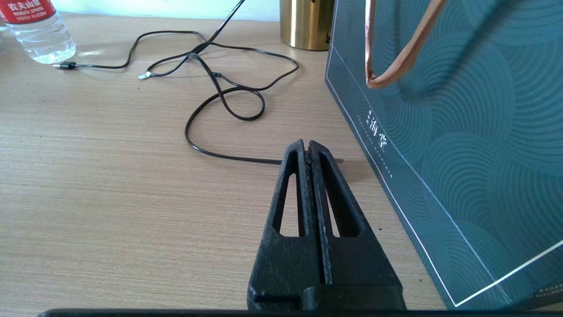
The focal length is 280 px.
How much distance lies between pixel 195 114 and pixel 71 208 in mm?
172

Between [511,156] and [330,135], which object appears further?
[330,135]

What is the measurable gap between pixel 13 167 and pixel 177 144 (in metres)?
0.175

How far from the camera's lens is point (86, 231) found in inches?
10.10

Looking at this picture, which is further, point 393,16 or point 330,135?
point 330,135

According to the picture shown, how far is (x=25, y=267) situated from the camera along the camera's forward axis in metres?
0.234

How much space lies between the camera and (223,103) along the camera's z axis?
1.283ft

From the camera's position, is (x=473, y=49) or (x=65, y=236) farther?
(x=65, y=236)

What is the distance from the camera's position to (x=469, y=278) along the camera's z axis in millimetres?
191

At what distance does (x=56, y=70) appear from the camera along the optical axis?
0.456 metres

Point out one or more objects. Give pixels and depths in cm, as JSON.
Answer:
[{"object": "bag", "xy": [461, 132], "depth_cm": 17.8}]

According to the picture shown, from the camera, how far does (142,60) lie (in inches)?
18.74

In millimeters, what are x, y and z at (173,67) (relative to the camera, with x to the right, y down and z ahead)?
(-179, -150, 460)

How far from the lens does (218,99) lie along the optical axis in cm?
40.1

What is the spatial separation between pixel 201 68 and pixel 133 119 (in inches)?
5.70

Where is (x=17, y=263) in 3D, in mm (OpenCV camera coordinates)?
(-223, 87, 236)

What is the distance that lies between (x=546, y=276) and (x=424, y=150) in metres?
0.104

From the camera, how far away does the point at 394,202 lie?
0.278 m
